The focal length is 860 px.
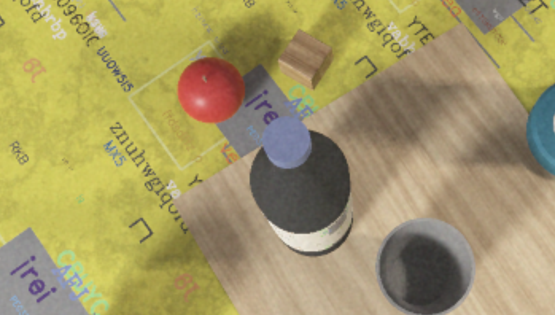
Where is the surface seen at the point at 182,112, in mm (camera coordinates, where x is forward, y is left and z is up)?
(873, 94, 46)

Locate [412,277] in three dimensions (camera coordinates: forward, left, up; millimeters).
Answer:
(806, -128, -113)

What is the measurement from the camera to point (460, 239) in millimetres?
730

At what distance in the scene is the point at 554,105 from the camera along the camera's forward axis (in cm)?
79.8

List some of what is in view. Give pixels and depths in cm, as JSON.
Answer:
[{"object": "cube", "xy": [306, 59], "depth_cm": 83.2}, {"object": "bottle", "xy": [302, 186], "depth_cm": 60.3}, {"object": "cup", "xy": [425, 268], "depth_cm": 80.6}]

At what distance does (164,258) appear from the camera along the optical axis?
84.0 cm

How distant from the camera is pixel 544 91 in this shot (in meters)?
0.81

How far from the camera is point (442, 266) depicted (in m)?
0.81

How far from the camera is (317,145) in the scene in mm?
617

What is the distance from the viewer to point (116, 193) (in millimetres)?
860

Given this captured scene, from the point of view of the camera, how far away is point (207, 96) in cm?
81.3
